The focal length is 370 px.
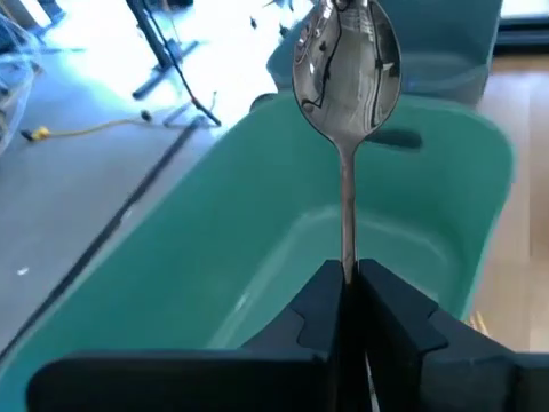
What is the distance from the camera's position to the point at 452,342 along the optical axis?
2.26 inches

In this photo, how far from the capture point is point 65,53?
3549 mm

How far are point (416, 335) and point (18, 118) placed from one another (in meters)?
3.41

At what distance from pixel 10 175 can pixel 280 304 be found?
257.4cm

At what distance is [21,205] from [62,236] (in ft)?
1.54

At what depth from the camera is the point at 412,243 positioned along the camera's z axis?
29.1 cm

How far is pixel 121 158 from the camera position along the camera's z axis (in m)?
2.12

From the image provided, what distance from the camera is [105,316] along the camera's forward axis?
21.4cm

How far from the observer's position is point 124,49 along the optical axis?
10.537ft

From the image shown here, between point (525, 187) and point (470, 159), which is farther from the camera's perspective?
point (525, 187)

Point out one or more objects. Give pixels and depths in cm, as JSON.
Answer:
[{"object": "dark grey spoon", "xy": [347, 63], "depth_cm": 9.9}]

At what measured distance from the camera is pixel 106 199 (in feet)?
6.27

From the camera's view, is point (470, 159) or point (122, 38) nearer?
point (470, 159)

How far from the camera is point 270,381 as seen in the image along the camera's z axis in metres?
0.04

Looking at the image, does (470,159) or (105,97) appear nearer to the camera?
(470,159)

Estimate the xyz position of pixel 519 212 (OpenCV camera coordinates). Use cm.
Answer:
(20.1, 0.5, 28.2)

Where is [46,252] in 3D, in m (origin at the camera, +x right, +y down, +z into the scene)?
(-1.019, 0.210, 1.771)

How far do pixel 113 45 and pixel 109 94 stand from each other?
0.91 m
